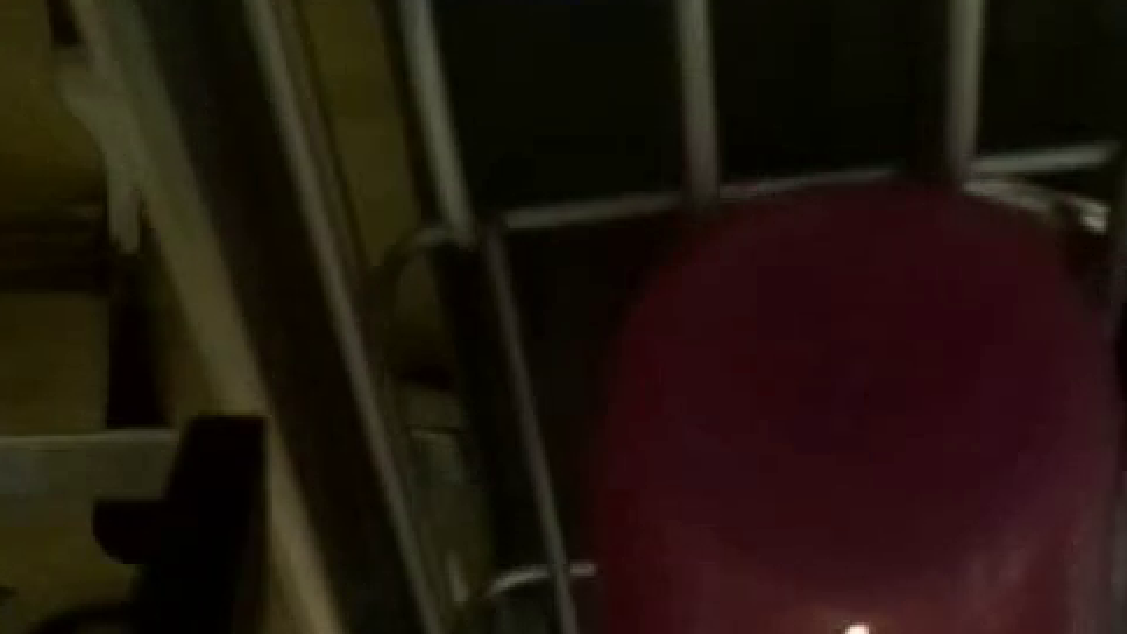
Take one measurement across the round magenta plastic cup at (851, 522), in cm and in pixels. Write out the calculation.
Real size ≈ 6.1 cm
Edge pixels: (587, 522), (1114, 522)
Size in the image = 1114 - 587 = 527 px
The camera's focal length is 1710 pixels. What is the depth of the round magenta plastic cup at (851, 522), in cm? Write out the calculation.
Distance = focal length * real size / size in the image = 1710 * 6.1 / 527 = 19.8 cm
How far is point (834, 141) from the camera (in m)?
0.257
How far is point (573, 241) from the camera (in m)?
0.261
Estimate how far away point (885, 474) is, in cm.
18.9
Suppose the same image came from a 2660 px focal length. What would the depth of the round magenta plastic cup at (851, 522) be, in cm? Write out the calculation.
Distance = focal length * real size / size in the image = 2660 * 6.1 / 527 = 30.8 cm
